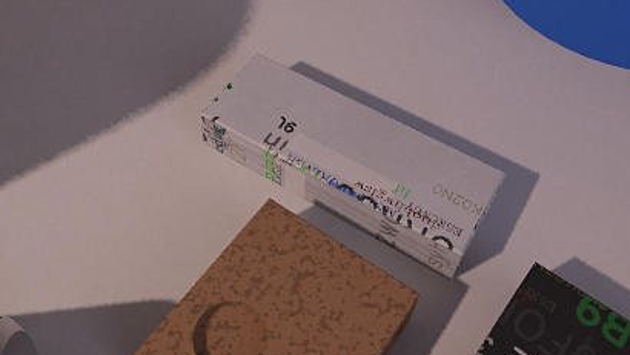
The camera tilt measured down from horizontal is 57 deg.
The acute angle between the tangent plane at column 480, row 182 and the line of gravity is 90 deg.
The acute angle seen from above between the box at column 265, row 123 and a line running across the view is 31 deg.
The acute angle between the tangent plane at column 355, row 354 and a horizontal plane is 0 deg.
